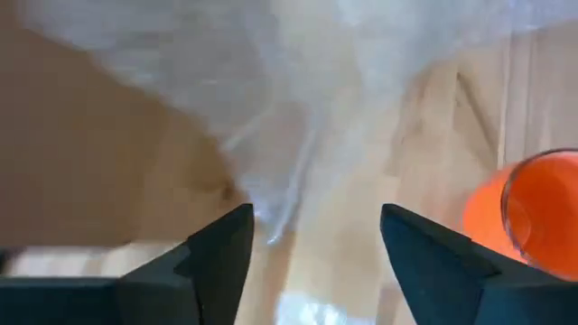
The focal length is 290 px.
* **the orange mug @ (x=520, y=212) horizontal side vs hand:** right
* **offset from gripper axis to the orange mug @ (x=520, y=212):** right 20.3 cm, down 7.8 cm
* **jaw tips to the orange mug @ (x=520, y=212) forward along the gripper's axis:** 14.2 cm
